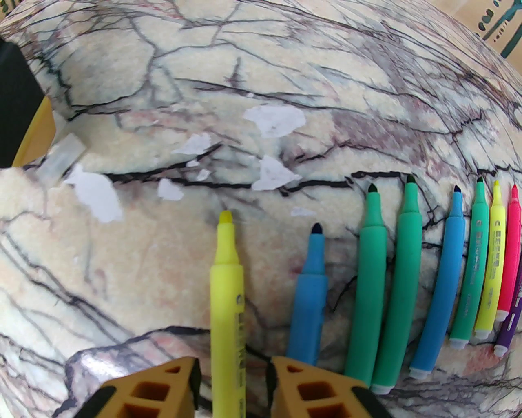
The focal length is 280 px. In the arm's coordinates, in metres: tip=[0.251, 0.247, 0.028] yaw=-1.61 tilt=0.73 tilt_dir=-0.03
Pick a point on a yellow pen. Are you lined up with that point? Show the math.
Yellow pen: pixel (227, 285)
Where the gripper would land if it went straight down: (240, 337)
Offset right in the picture ≈ -0.006 m
Offset up in the picture ≈ 0.024 m
Picture right, in the arm's axes = (cos(yaw), sin(yaw)) = (cos(-1.61), sin(-1.61)) = (-0.039, -0.999)
Picture up, in the arm's axes = (-sin(yaw), cos(yaw)) = (0.999, -0.039)
Move = offset right × picture right + offset up × picture up = -0.006 × (-0.039, -0.999) + 0.024 × (0.999, -0.039) = (0.024, 0.005) m
Target = tip + move = (0.251, 0.247) + (0.024, 0.005) = (0.275, 0.252) m
Length of the move = √(0.024² + 0.005²) = 0.025 m
Lined up (within 0.02 m)? 0.025 ≥ 0.02, so no
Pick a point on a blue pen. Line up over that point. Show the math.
Blue pen: pixel (434, 333)
Where the gripper would land if it went straight down: (240, 337)
Offset right in the picture ≈ 0.106 m
Offset up in the picture ≈ -0.014 m
Picture right, in the arm's axes = (cos(yaw), sin(yaw)) = (cos(-1.61), sin(-1.61)) = (-0.039, -0.999)
Picture up, in the arm's axes = (-sin(yaw), cos(yaw)) = (0.999, -0.039)
Move = offset right × picture right + offset up × picture up = 0.106 × (-0.039, -0.999) + (-0.014) × (0.999, -0.039) = (-0.018, -0.105) m
Target = tip + move = (0.251, 0.247) + (-0.018, -0.105) = (0.233, 0.142) m
Length of the move = √((-0.018)² + (-0.105)²) = 0.107 m
Lined up before moving (within 0.02 m)? 0.107 ≥ 0.02, so no
